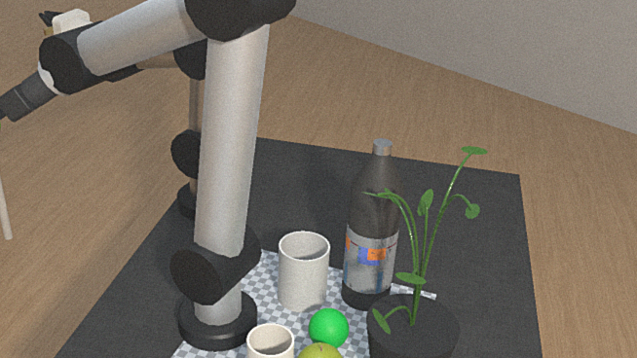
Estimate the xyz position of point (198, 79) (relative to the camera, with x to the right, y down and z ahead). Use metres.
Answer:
(-0.223, -0.185, 1.225)

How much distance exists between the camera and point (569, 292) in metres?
2.35

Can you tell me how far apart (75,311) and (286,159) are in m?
0.97

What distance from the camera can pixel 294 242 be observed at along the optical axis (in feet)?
3.87

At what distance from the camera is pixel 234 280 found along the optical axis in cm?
101.2

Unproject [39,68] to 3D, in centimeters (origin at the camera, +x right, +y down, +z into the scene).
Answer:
(-47.0, -18.6, 111.1)

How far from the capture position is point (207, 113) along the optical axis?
87.8 centimetres

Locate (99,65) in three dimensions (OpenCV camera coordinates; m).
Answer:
(-0.347, -0.180, 1.048)

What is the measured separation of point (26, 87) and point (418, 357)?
78.7 centimetres

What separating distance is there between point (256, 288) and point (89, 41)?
51.2cm

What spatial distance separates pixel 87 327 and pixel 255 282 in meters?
0.30

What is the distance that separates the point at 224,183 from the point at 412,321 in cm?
33.5

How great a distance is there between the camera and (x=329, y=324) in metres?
1.04

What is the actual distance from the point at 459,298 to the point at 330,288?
23.6cm

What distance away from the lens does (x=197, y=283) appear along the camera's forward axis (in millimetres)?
1008

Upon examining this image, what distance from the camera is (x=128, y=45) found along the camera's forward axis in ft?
3.15

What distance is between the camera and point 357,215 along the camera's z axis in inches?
42.60

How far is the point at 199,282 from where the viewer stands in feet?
3.30
